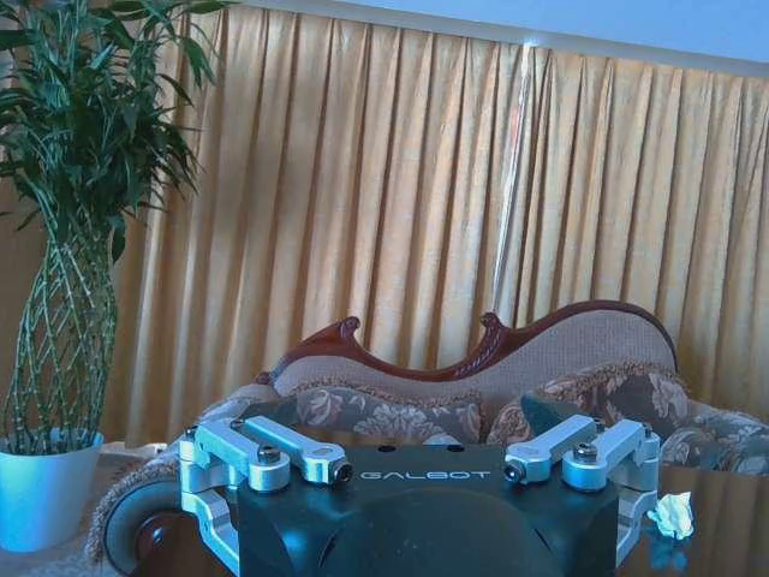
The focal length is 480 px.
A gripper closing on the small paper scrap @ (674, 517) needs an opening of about 41mm.
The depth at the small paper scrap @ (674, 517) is 502mm.
